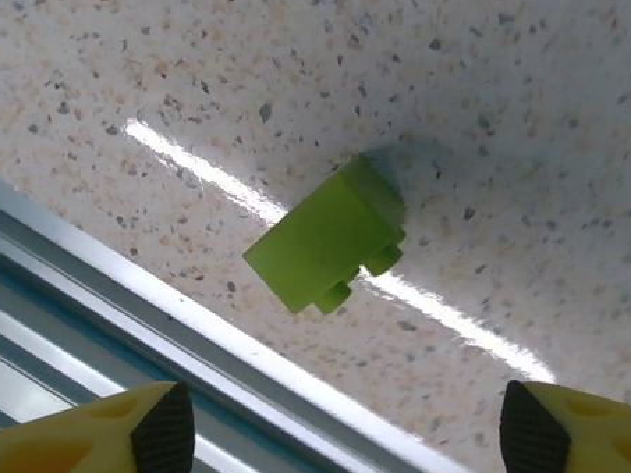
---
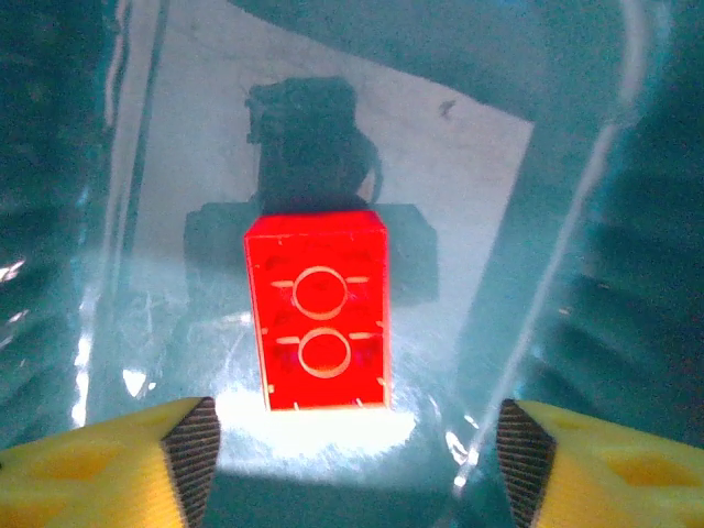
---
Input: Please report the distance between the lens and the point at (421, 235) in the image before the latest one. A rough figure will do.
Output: 15 cm
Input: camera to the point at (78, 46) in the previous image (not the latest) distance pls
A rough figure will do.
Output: 16 cm
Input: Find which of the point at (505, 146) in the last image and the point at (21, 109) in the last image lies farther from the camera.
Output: the point at (505, 146) in the last image
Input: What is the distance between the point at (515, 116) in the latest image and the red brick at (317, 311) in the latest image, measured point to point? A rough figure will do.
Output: 7 cm
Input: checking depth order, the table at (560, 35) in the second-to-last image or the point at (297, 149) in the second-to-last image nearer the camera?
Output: the table at (560, 35) in the second-to-last image
